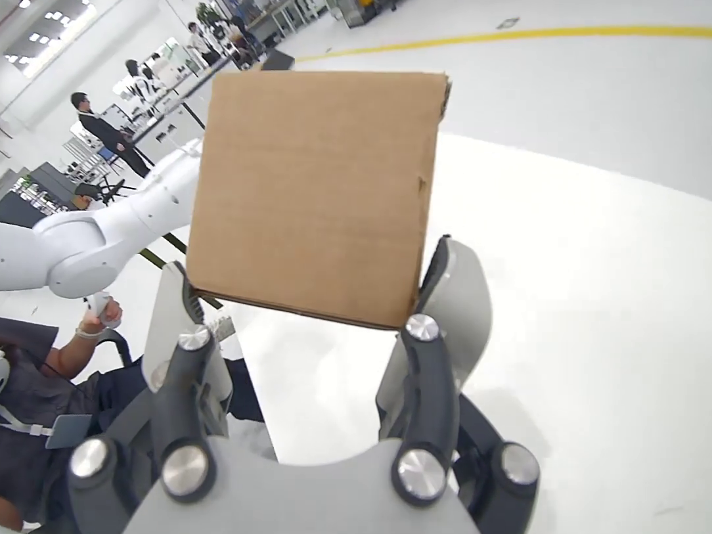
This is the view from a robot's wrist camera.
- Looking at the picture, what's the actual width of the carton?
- 7.7 centimeters
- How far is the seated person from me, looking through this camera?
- 67.1 centimeters
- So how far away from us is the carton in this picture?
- 10.0 centimeters
